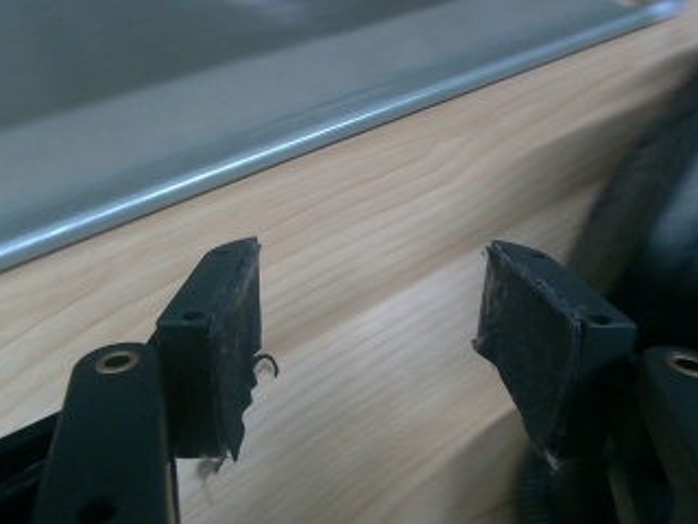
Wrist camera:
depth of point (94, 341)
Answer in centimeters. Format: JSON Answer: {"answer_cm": 16.8}
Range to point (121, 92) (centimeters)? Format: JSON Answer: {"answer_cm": 24.5}
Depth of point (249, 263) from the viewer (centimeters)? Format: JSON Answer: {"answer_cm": 9.5}
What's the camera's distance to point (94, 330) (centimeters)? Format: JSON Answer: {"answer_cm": 17.0}
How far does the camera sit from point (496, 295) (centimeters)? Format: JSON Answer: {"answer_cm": 10.1}
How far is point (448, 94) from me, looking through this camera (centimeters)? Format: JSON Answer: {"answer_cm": 26.0}
